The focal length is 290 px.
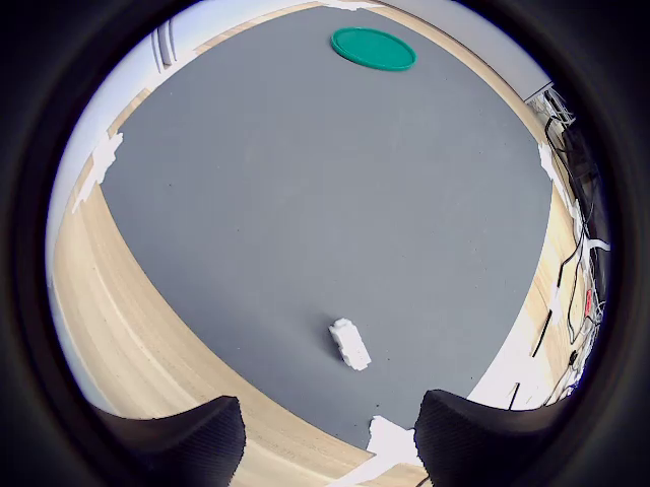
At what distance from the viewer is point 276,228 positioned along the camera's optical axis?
16.4 cm

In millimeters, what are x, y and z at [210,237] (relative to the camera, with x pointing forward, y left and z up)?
(158, 69, 8)

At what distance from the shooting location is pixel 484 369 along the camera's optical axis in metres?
0.172

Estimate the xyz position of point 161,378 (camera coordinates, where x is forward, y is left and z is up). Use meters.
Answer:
(0.140, 0.115, -0.089)

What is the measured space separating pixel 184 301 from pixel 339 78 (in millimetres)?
197

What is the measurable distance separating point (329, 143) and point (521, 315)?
0.212 m

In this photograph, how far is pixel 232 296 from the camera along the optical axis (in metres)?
0.156

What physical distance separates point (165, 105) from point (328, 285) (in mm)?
203

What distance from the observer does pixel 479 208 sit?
186mm

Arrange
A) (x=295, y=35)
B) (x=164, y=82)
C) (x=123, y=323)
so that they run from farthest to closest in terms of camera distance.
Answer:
1. (x=295, y=35)
2. (x=164, y=82)
3. (x=123, y=323)

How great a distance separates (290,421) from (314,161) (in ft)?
0.549

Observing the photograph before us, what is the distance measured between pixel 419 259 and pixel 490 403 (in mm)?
161

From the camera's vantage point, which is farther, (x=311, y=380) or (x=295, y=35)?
(x=295, y=35)

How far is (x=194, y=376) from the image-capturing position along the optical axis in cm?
14.5

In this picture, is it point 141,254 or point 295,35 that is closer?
point 141,254

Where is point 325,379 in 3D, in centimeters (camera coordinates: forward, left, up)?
(15.6, 0.1, -7.7)

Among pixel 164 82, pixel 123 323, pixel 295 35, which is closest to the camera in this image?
pixel 123 323

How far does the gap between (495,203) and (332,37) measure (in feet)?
0.702

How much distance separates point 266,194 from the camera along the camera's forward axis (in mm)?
166

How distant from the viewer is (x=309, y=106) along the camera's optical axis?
0.583 feet

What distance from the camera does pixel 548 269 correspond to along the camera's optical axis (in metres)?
0.196

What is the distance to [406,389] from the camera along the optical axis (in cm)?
16.2

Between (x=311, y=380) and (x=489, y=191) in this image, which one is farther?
(x=489, y=191)
